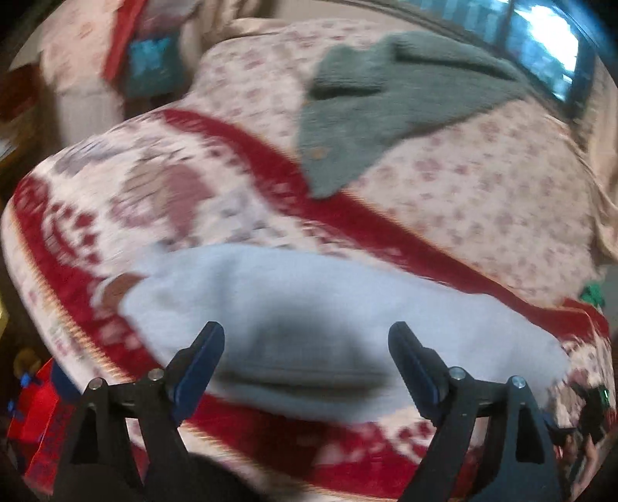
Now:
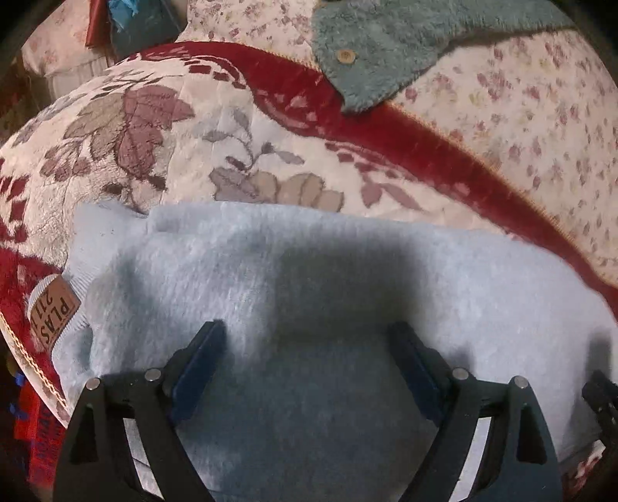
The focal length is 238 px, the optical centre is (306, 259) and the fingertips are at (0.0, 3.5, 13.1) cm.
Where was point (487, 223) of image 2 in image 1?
[411, 274]
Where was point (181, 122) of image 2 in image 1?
[208, 200]
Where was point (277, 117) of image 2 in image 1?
[268, 200]
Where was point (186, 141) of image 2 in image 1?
[211, 215]
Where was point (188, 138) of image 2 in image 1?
[212, 213]
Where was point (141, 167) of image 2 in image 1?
[184, 230]
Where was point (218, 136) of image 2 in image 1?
[231, 213]
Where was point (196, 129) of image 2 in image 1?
[217, 207]
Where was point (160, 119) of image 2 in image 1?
[194, 196]
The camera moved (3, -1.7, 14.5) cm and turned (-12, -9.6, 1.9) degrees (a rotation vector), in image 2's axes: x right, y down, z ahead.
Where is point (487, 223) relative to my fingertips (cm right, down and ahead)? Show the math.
In image 1: (411, 274)
Lens distortion: too large to triangulate
Depth by eye: about 23.5 cm
Right of the camera: about 23.0 cm
Down from the camera: about -4.6 cm
Offset = (right, down, depth) - fingertips = (23.0, -4.6, 23.5) - (0.0, 3.5, 13.1) = (23.0, -8.1, 10.4) cm
If I closed now, would that point be between the fingertips? no
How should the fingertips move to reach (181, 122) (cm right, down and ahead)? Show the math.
In image 1: (208, 200)
Lens distortion: too large to triangulate
Depth by eye: about 19.5 cm
Right of the camera: about -13.2 cm
Down from the camera: about -14.5 cm
Offset = (right, down, depth) - fingertips = (-13.2, -14.5, 19.5) - (0.0, 3.5, 13.1) = (-13.2, -18.0, 6.4) cm
If I closed now, would that point be between the fingertips? no
